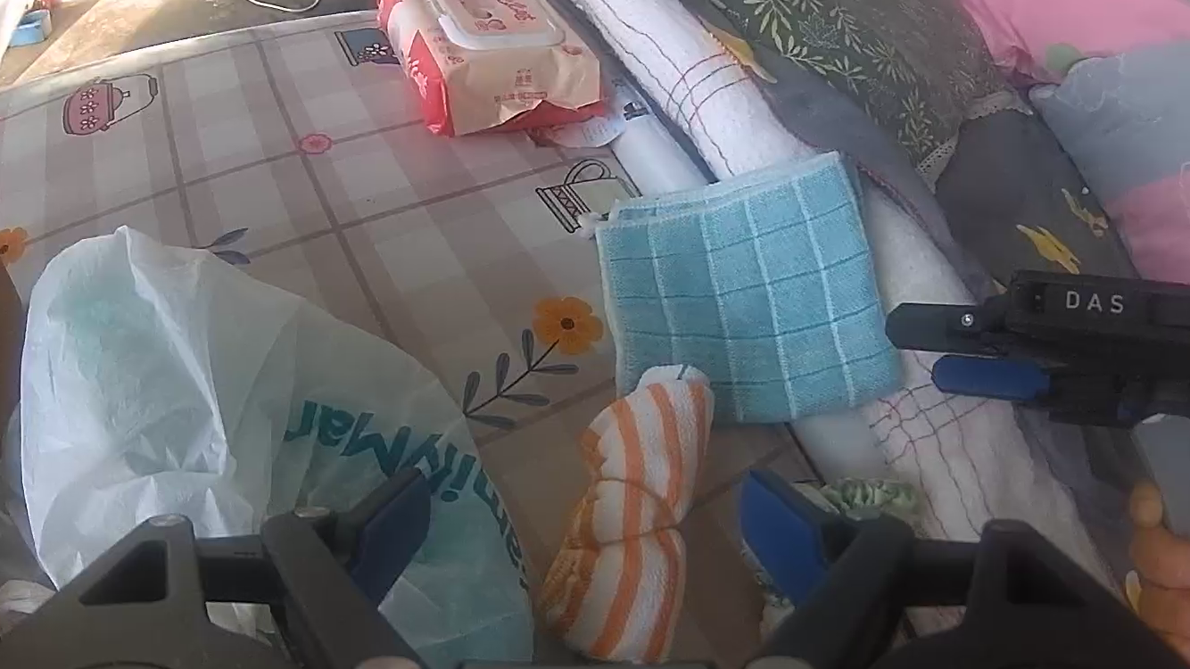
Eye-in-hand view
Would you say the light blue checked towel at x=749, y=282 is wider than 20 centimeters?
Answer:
No
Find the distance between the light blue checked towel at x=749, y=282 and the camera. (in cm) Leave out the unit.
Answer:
34.3
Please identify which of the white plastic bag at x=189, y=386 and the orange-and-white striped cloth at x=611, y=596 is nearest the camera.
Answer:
white plastic bag
